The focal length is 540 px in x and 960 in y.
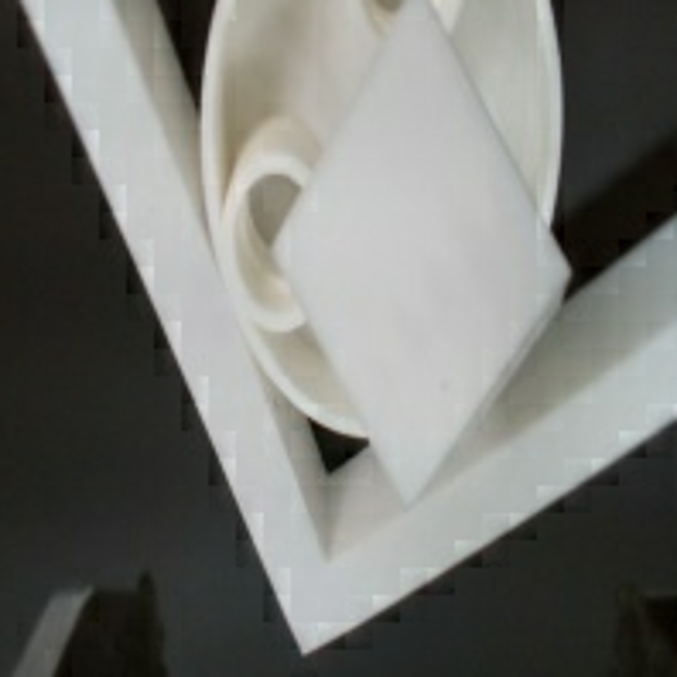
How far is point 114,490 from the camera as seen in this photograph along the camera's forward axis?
8.64 inches

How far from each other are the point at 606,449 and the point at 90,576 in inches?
8.05

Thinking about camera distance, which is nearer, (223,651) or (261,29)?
(261,29)

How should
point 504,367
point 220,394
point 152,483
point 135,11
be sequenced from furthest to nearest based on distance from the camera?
point 152,483 → point 220,394 → point 135,11 → point 504,367

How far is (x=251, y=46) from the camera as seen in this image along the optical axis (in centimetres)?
15.9

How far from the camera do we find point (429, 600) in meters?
0.238

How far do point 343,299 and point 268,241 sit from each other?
0.311ft

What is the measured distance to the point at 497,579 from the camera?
0.770 ft

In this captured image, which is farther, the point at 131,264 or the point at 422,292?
the point at 131,264

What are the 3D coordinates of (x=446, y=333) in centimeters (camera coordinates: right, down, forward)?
(1.8, 0.0, 9.0)

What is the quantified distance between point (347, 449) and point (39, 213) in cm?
11.9

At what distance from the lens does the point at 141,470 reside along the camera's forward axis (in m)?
0.217

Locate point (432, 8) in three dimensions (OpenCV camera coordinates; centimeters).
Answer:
(1.5, -3.0, 8.6)

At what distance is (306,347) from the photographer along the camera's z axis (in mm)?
190

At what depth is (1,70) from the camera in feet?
0.570

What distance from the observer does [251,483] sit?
18.2 centimetres

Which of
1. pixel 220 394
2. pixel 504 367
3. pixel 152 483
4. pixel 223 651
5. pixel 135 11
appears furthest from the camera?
pixel 223 651

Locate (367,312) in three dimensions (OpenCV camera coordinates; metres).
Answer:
(0.005, -0.002, 0.092)

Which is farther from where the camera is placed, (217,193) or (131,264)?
(131,264)

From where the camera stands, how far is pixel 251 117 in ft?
0.545

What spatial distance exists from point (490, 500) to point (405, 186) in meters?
0.114

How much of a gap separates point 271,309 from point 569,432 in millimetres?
100

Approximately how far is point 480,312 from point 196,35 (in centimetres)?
11.8
